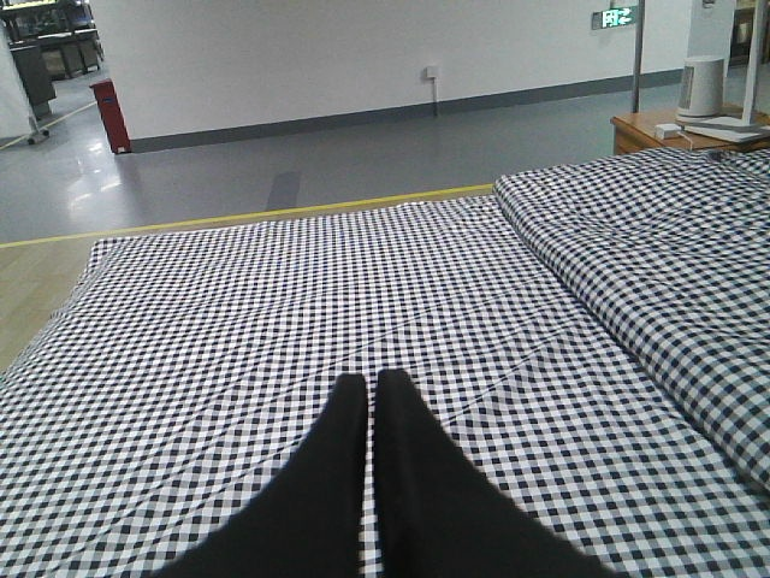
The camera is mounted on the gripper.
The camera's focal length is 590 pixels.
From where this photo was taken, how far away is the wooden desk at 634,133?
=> 1915 millimetres
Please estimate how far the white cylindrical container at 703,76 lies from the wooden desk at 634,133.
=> 244 millimetres
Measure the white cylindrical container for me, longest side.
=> 192 millimetres
